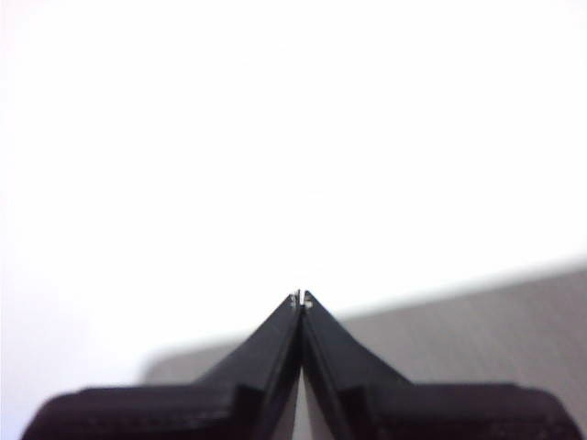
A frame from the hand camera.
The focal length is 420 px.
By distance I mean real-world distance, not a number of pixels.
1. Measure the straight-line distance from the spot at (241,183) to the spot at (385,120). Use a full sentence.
In the real scene, the spot at (241,183) and the spot at (385,120) are separated by 28.8 cm, point to point.
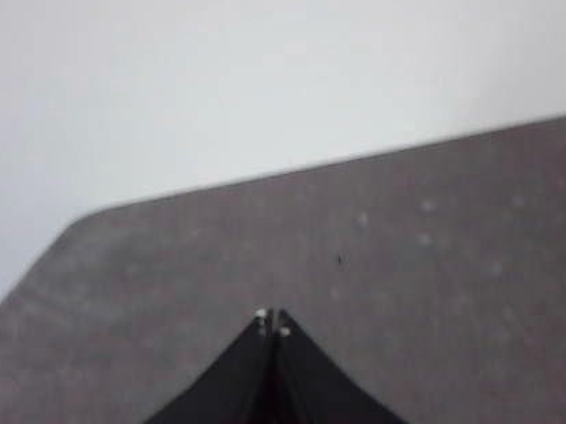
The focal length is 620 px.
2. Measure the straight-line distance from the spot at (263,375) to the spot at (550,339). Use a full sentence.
In the real scene, the spot at (263,375) and the spot at (550,339) are separated by 33.4 cm, point to point.
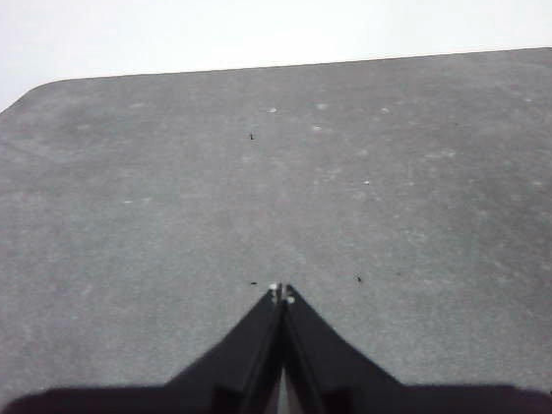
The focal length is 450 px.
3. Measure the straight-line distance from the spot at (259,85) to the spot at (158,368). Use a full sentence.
In the real scene, the spot at (259,85) and the spot at (158,368) are separated by 49.7 cm, point to point.
